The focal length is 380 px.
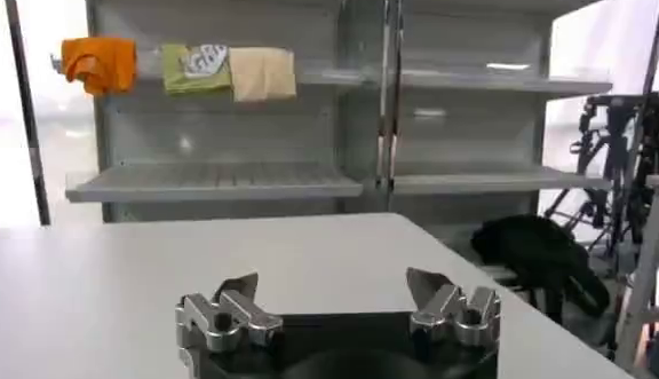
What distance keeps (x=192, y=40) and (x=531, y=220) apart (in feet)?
4.942

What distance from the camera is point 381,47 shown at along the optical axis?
112.6 centimetres

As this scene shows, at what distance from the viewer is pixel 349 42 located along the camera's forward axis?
1.477 meters

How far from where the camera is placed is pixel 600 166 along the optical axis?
1.761m

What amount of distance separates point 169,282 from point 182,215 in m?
1.164

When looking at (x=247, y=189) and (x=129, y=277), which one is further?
(x=247, y=189)

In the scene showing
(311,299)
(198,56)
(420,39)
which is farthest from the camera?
(420,39)

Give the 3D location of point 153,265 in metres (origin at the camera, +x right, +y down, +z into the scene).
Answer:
(-0.225, 0.097, 0.478)

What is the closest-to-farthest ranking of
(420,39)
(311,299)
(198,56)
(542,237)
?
(311,299), (198,56), (542,237), (420,39)

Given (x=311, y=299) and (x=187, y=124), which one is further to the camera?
(x=187, y=124)

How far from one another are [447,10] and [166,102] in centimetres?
118.8

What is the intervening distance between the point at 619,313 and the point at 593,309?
202 mm

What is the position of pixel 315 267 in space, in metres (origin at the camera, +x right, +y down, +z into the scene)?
(-0.019, 0.101, 0.490)

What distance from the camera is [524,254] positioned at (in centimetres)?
133.2

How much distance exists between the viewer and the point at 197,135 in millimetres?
1494

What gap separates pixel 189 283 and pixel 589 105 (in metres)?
2.024

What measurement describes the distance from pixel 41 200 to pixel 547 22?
79.52 inches

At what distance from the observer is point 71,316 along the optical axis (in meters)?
0.358

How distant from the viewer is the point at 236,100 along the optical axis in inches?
44.21

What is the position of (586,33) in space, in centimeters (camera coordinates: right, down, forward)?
(135.3, -81.7, 201.1)

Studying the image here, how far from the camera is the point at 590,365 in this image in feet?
1.000

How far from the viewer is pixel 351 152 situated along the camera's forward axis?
1488 millimetres

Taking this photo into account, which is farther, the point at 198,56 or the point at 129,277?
the point at 198,56
